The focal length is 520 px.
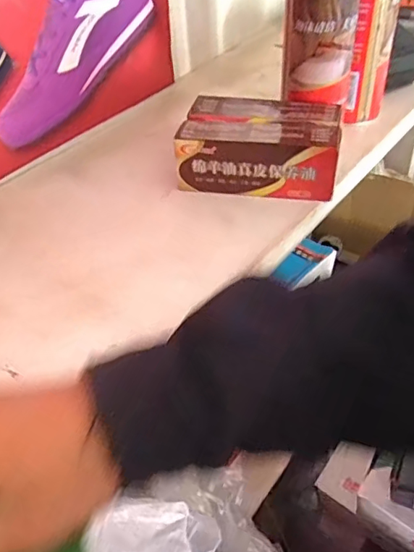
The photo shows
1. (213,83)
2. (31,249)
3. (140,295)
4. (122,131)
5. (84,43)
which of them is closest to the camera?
(140,295)

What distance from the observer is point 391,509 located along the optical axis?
552 mm

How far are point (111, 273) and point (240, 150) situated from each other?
0.153m

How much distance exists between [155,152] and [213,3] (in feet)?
0.744

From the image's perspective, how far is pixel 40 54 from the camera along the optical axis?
1.573 ft

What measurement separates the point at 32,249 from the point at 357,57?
344 mm

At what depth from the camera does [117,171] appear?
0.512 m

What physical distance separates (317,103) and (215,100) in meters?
0.096

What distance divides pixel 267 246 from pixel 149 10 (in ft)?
0.983

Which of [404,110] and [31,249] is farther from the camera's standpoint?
[404,110]

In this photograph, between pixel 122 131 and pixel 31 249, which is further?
pixel 122 131

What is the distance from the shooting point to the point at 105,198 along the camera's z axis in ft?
1.594

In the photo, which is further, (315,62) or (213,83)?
(213,83)

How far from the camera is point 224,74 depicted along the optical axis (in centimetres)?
64.3

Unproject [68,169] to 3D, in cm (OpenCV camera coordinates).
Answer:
(-14.1, -10.8, 52.5)

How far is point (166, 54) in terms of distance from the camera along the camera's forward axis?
59.2cm

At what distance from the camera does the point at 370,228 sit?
786mm

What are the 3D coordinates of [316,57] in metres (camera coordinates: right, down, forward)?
(0.094, -0.189, 0.453)

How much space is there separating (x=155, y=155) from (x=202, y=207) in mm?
95

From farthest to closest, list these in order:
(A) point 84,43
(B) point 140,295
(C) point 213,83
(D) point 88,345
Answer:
(C) point 213,83 > (A) point 84,43 > (B) point 140,295 > (D) point 88,345

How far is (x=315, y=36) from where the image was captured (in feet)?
1.441

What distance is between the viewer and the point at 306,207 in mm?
461

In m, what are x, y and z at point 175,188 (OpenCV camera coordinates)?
(-0.030, -0.082, 0.489)
